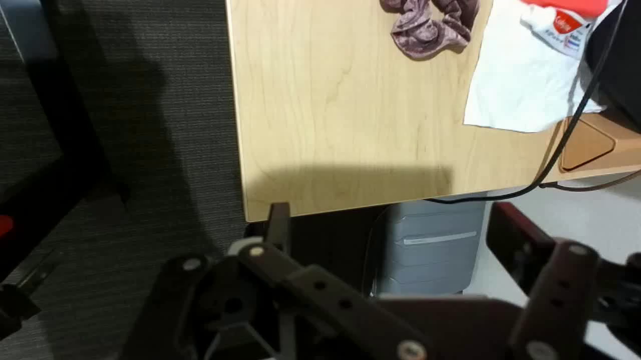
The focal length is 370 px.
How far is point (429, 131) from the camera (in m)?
0.384
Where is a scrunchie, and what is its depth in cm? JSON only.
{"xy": [421, 34], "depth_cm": 33.1}
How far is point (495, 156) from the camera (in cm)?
41.7
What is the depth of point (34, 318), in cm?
106.9
